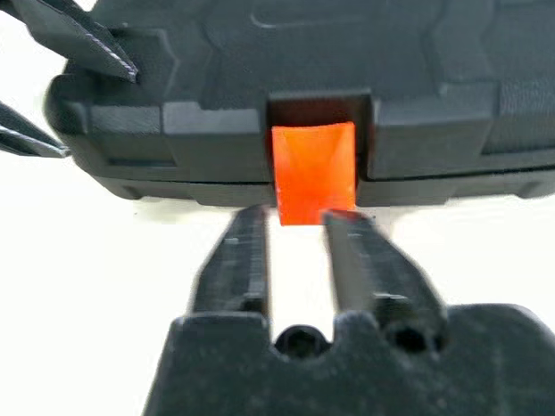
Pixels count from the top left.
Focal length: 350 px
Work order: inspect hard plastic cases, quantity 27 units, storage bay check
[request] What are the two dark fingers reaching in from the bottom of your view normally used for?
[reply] Gripping objects
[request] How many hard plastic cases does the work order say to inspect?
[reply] 27 units
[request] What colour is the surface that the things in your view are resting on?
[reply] White
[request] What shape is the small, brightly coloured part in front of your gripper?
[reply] Roughly rectangular
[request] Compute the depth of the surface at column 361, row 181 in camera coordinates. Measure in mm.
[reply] About 140 mm from the camera.
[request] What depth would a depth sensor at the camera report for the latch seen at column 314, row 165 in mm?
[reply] About 128 mm from the camera.
